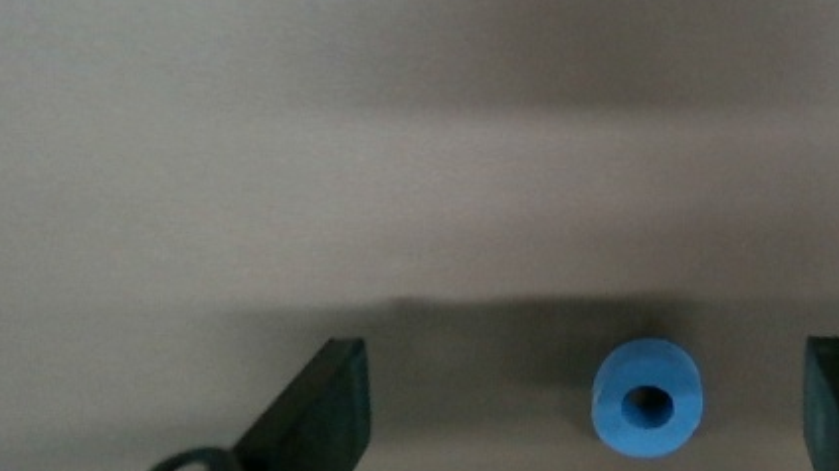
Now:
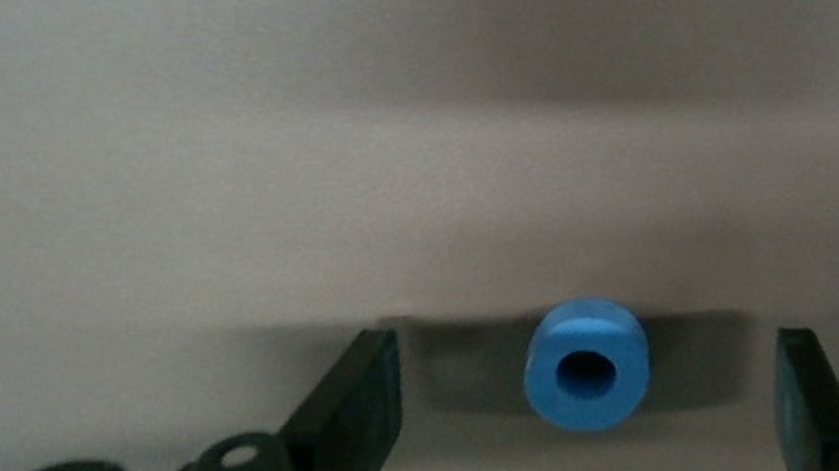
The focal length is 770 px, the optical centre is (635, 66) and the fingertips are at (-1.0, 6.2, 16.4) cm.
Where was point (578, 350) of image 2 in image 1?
[640, 385]
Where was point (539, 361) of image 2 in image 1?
[606, 394]
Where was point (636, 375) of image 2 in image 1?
[690, 406]
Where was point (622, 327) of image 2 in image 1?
[678, 364]
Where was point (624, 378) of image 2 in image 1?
[680, 410]
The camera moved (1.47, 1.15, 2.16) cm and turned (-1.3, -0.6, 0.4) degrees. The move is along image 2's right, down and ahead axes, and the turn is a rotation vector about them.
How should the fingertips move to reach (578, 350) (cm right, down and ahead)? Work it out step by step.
Same point in image 1: (640, 385)
Lens distortion: small
With the camera's turn undone = (640, 385) rotated by (1.3, 0.6, -0.4) degrees = (650, 365)
Parallax in x = 650 - 578 = 72 px
Pixels from centre = 650 - 635 = 15 px
Depth = (focal length * move right - pixels from centre * move ahead) / parallax = (770 * 1.47 - 15 * 2.16) / 72 = (1131.9 - 32.4) / 72 = 1099.5 / 72 = 15.3 cm
Right of the camera = (x - centre x) * depth / focal length = (578 - 635) * 15.3 / 770 = -1.1 cm
Down from the camera = (y - centre y) * depth / focal length = (350 - 66) * 15.3 / 770 = 5.6 cm
From the fingertips = (right, down, depth) - fingertips = (-1.1, 5.6, 15.3) - (-1.0, 6.2, 16.4) = (-0.1, -0.6, -1.1) cm
Would closing now pinch that exact spot? yes
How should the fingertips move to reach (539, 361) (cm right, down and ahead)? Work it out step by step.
Same point in image 1: (606, 394)
Lens distortion: small
With the camera's turn undone = (606, 394) rotated by (1.3, 0.6, -0.4) degrees = (617, 374)
Parallax in x = 617 - 539 = 78 px
Pixels from centre = 617 - 635 = -18 px
Depth = (focal length * move right - pixels from centre * move ahead) / parallax = (770 * 1.47 - (-18) * 2.16) / 78 = (1131.9 - (-38.88)) / 78 = 1170.78 / 78 = 15.0 cm
Right of the camera = (x - centre x) * depth / focal length = (539 - 635) * 15.0 / 770 = -1.9 cm
Down from the camera = (y - centre y) * depth / focal length = (361 - 66) * 15.0 / 770 = 5.7 cm
From the fingertips = (right, down, depth) - fingertips = (-1.9, 5.7, 15.0) - (-1.0, 6.2, 16.4) = (-0.9, -0.5, -1.4) cm
Would closing now pinch that exact spot? yes
